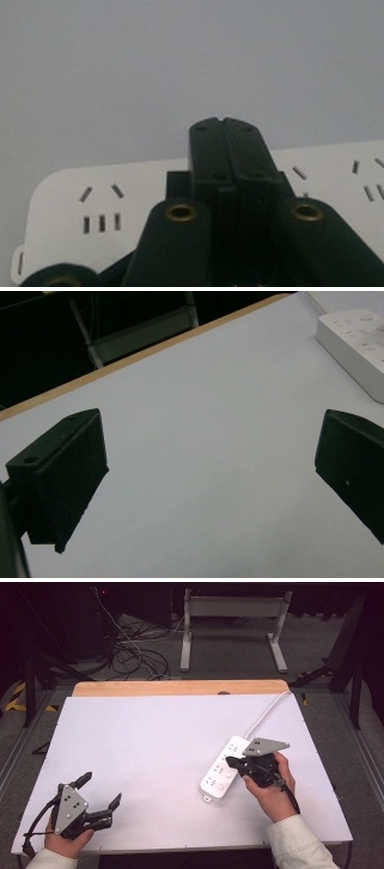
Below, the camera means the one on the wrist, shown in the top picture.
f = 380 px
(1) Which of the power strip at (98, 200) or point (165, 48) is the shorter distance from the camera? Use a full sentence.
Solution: Depth-wise, of the power strip at (98, 200) and point (165, 48), the nearer is the power strip at (98, 200).
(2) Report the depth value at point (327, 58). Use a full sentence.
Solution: The distance from the camera to point (327, 58) is 27.2 cm.
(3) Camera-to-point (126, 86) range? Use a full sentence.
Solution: In this image, the depth of point (126, 86) is roughly 24.4 cm.
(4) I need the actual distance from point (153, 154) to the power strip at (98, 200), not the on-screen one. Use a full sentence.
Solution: From point (153, 154) to the power strip at (98, 200) it is 5.8 cm.
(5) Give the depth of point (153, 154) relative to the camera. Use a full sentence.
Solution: The camera is separated from point (153, 154) by 21.7 cm.
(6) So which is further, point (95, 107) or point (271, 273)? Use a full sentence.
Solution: Given point (95, 107) and point (271, 273), the farther one from the lens is point (95, 107).
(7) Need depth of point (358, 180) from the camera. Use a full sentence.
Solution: Along the camera's viewing axis, point (358, 180) is 18.0 cm out.
